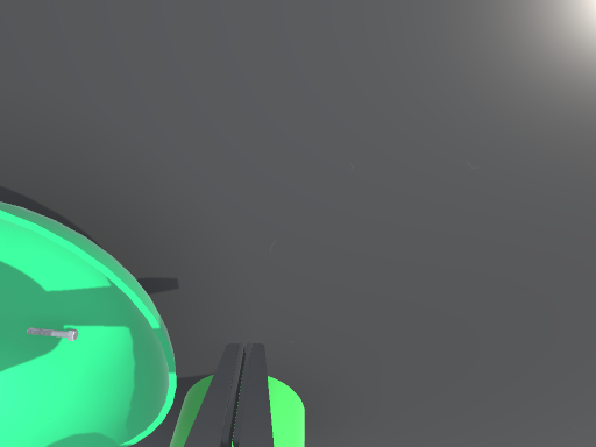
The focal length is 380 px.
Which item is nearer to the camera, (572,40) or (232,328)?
(572,40)

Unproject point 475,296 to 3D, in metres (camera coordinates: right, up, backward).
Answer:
(0.080, -0.033, -0.171)

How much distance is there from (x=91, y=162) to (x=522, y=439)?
0.887ft

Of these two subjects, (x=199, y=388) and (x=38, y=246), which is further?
(x=199, y=388)

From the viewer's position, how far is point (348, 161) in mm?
141

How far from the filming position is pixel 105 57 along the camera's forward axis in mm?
125

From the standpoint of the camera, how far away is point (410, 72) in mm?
125

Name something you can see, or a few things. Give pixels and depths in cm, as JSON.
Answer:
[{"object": "bowl", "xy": [89, 370], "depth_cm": 19.3}, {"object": "bolt", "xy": [69, 334], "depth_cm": 17.8}]

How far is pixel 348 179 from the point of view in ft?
0.475

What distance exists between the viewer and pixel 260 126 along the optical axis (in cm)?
13.6

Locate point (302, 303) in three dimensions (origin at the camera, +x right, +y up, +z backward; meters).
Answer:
(0.002, -0.037, -0.176)

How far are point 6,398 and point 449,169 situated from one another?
0.234 metres

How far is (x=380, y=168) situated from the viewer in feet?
0.467

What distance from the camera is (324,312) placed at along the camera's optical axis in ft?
0.585

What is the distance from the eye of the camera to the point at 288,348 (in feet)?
0.626

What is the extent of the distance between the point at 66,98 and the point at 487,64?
143 mm

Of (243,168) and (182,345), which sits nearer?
(243,168)

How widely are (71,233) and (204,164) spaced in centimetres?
5.1
